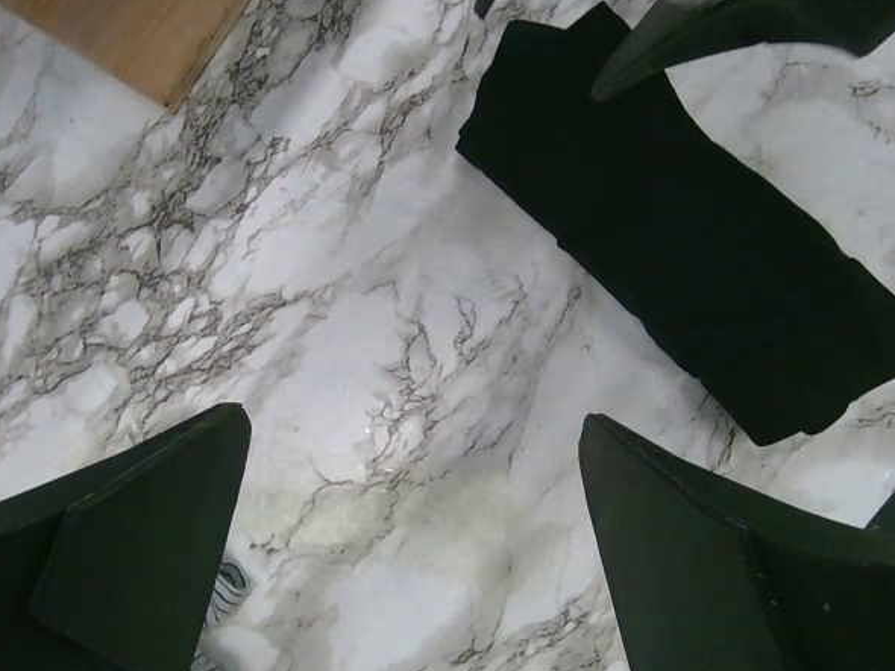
Q1. Measuring x from the photo's centre, increasing to the right, is the wooden board at (153,35)'s horizontal error negative or positive?
A1. Negative

Q2. Which direction, left or right, would a camera pan that heads away from the wooden board at (153,35)?
A2. Right

Q3. If you ran np.fliplr on the photo, which side would the black cloth at (736,283) appear on, left or right?
A3. Left

